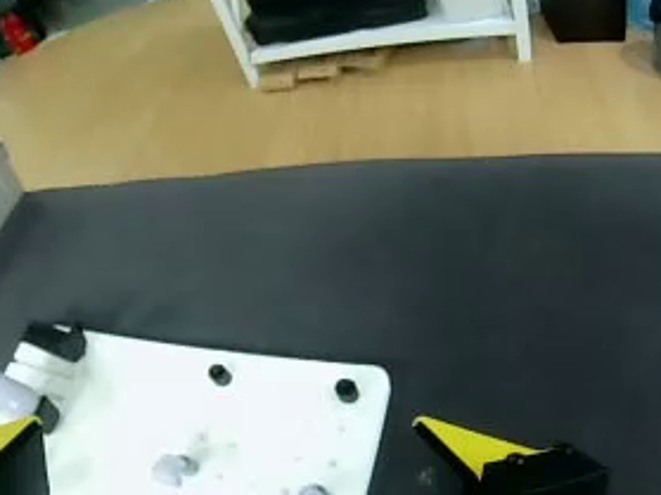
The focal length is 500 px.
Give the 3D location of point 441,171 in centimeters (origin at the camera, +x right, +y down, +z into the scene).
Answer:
(8.7, -5.8, 38.1)

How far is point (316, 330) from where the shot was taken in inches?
12.42

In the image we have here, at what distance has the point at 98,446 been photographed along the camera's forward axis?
0.928 ft

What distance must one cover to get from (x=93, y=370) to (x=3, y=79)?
4550mm

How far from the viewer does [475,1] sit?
165.2 centimetres

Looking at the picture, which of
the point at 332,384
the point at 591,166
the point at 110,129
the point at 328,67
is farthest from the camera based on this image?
the point at 110,129

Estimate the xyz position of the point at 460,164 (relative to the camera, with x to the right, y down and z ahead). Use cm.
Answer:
(10.3, -6.4, 38.0)

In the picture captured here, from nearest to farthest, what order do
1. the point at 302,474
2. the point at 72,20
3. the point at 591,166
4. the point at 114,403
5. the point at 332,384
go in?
the point at 302,474, the point at 332,384, the point at 114,403, the point at 591,166, the point at 72,20

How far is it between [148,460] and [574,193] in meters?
0.34

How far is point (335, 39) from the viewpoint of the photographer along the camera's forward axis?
188.0 cm

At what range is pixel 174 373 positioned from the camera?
31.1cm

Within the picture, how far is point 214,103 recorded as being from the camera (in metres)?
2.10

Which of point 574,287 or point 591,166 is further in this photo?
point 591,166

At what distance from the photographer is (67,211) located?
0.48 m

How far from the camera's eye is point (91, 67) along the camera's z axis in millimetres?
2933

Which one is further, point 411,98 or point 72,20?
point 72,20

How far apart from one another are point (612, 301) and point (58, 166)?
2.43 meters

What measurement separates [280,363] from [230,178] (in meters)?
0.20

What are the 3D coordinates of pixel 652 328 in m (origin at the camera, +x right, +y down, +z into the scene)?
(0.195, 0.046, 0.253)

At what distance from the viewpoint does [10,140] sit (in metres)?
2.58

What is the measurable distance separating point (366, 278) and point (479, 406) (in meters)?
0.12

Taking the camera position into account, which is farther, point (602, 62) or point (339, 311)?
point (602, 62)

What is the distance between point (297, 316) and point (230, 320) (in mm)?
47
